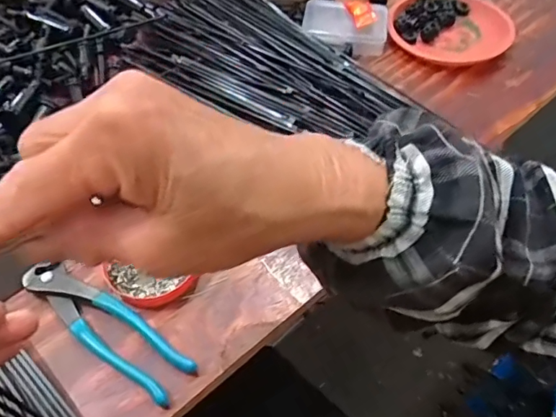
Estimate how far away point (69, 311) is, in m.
0.393
